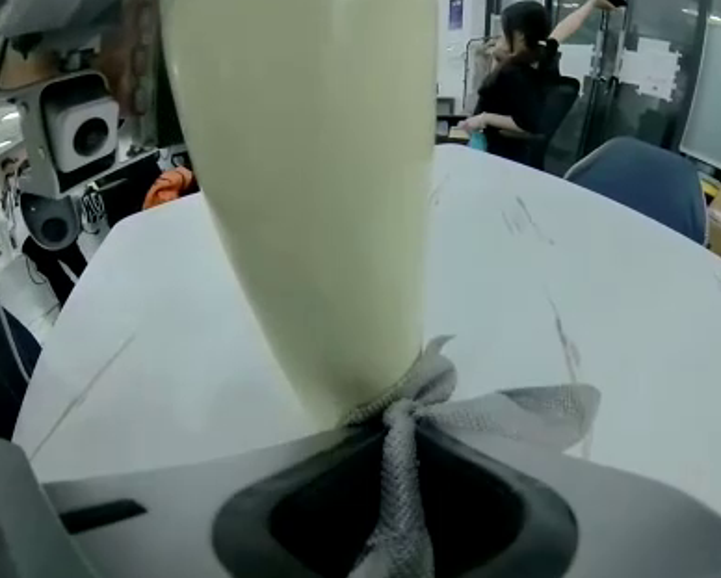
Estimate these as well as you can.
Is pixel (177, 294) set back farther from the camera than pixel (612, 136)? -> no
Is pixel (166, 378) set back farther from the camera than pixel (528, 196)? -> no
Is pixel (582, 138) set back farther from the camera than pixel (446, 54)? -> no
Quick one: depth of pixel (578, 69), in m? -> The camera is 1.84 meters from pixel (578, 69).
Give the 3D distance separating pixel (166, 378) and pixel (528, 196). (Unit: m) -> approx 0.43 meters
